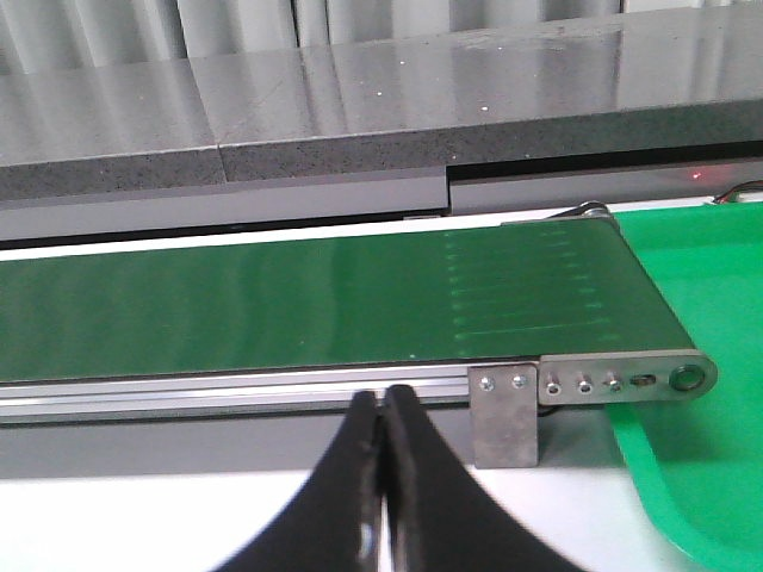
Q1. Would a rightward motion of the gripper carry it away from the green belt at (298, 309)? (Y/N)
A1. Y

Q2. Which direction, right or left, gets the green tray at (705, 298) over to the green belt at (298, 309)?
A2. left

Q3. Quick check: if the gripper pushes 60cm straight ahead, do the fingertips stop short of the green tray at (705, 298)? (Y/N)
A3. N

